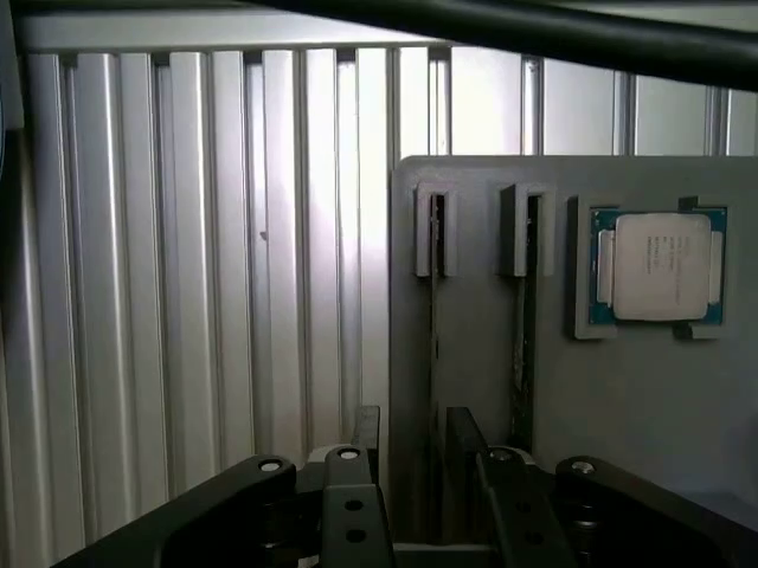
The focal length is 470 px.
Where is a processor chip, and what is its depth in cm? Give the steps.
Position in the image: (661, 255)
Edges: (662, 213), (662, 320)
Span in the image = 320 − 213 = 107 px
Real span ≈ 4.2 cm
Depth = focal length × real span ÷ span in the image = 470 × 4.2 ÷ 107 = 18.4 cm
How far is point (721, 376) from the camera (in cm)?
19.8
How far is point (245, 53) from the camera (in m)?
0.203
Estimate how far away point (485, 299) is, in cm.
19.7
